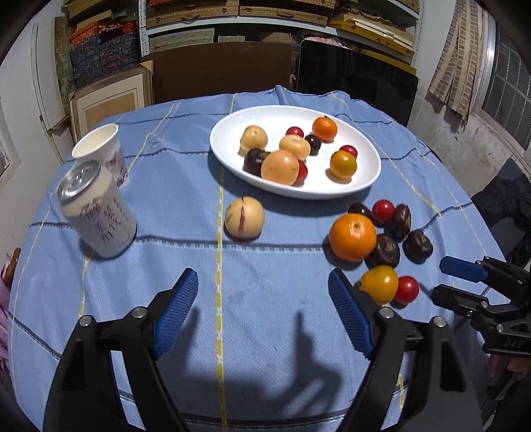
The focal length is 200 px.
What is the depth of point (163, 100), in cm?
97.3
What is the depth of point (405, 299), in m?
0.148
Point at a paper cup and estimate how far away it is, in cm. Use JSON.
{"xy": [109, 152], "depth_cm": 18.7}
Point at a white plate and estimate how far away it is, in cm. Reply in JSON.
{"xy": [275, 119], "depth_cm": 35.5}
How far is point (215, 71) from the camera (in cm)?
93.7
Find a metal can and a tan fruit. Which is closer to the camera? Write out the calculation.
Metal can: pixel (95, 207), depth ≈ 12.9 cm
Tan fruit: pixel (281, 165), depth ≈ 21.0 cm
Compare the depths: 12.9 < 21.0
Closer to the camera: metal can
